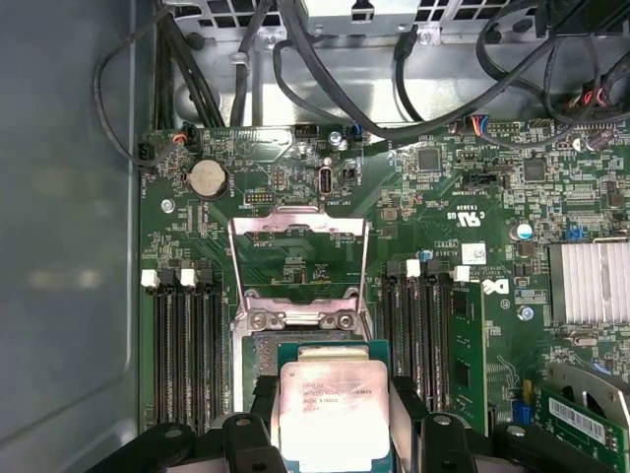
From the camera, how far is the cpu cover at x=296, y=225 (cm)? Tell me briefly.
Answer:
From the lens, the cpu cover at x=296, y=225 is about 21 centimeters away.
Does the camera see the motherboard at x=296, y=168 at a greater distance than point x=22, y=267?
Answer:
Yes
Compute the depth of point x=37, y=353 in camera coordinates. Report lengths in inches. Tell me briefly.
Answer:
From the viewpoint of this photo, point x=37, y=353 is 6 inches away.
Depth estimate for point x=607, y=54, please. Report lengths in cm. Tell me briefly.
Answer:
Point x=607, y=54 is at a depth of 21 centimeters.
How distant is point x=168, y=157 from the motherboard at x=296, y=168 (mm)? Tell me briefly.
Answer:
A string stretched from the motherboard at x=296, y=168 to point x=168, y=157 would measure 73 millimeters.
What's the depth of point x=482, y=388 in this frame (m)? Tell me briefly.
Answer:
Relative to the camera, point x=482, y=388 sits at a depth of 0.18 meters.
